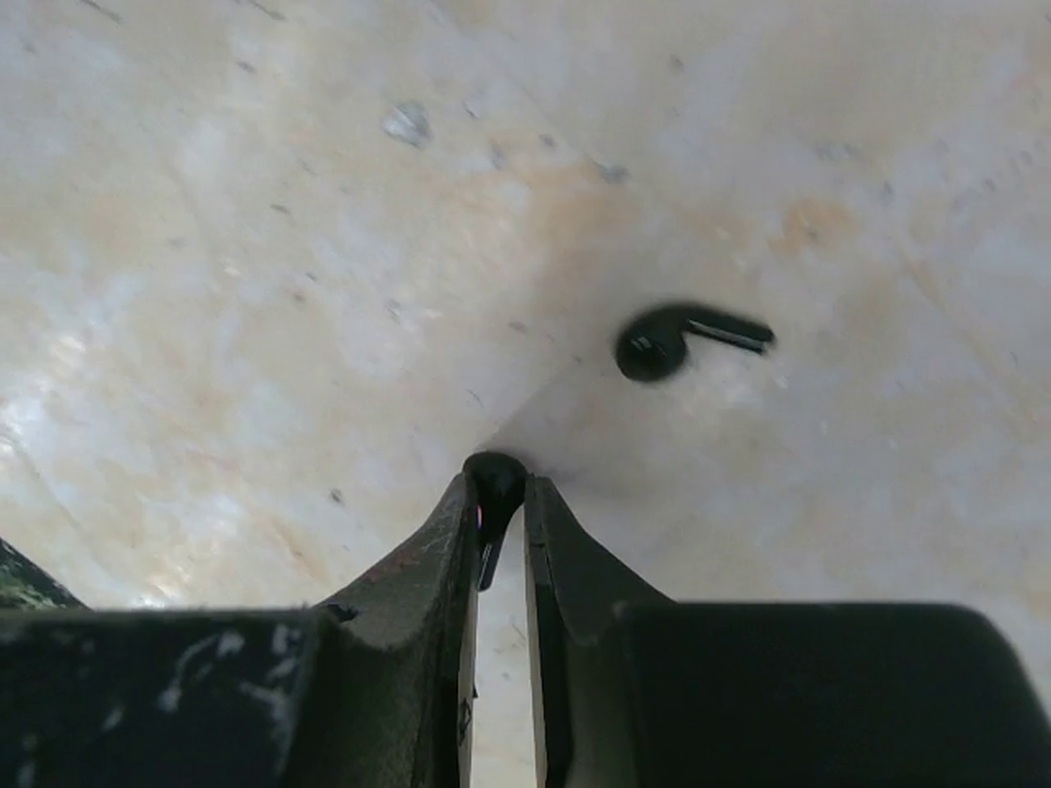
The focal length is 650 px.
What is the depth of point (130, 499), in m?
0.171
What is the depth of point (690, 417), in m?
0.145
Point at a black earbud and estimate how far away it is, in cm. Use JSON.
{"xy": [651, 345], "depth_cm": 13.2}
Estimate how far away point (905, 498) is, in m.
0.145
